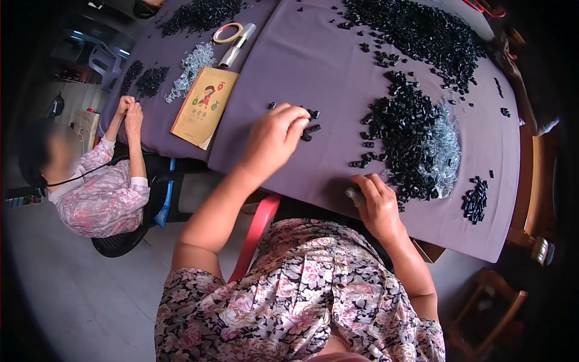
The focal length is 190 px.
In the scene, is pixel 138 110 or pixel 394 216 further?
pixel 138 110

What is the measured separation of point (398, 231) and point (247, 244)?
0.329 m

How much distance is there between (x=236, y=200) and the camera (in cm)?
29.0

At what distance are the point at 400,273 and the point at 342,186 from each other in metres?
0.213

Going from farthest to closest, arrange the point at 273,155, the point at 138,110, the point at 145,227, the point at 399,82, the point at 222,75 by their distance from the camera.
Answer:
the point at 145,227
the point at 138,110
the point at 222,75
the point at 399,82
the point at 273,155

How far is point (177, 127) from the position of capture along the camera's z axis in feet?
1.369

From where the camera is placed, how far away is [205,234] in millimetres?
284

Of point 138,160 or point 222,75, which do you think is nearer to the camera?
point 222,75

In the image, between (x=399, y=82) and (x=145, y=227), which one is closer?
(x=399, y=82)

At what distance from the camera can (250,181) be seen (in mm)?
271

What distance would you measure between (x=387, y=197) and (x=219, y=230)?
0.283 meters

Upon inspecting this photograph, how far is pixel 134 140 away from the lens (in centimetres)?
43.6

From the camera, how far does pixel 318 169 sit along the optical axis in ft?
1.131

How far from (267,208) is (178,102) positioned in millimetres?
405

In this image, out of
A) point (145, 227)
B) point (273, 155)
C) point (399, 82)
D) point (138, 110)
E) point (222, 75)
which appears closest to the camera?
point (273, 155)

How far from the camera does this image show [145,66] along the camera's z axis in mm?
456

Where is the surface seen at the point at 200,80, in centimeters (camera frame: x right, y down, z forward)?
(-23.6, -30.2, 39.9)

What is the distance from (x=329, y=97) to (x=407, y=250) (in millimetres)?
336

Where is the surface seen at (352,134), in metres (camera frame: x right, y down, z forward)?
(0.124, -0.108, 0.327)

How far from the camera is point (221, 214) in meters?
0.290

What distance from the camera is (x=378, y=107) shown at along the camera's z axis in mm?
308

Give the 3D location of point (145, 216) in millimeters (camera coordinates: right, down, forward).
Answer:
(-507, 90, 515)

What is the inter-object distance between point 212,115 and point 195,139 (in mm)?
74
